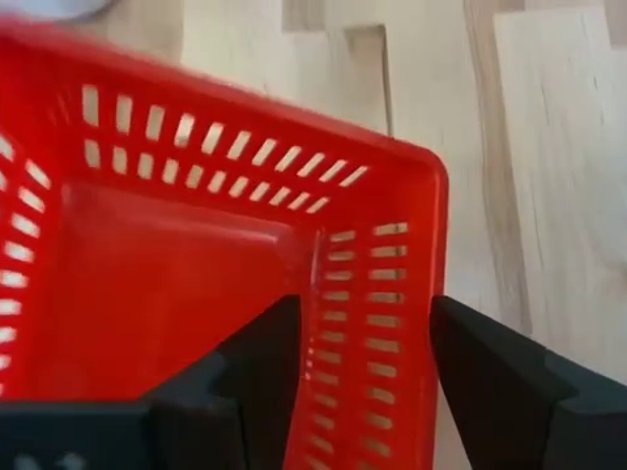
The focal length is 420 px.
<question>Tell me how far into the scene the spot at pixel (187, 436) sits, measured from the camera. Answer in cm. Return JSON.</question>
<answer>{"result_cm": 4.1}</answer>
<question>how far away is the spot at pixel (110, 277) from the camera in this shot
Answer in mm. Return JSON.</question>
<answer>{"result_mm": 141}</answer>
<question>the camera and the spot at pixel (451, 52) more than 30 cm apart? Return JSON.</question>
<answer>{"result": false}</answer>
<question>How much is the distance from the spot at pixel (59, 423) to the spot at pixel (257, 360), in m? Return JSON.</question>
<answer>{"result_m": 0.037}</answer>
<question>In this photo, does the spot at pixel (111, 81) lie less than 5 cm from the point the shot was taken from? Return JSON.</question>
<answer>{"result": false}</answer>
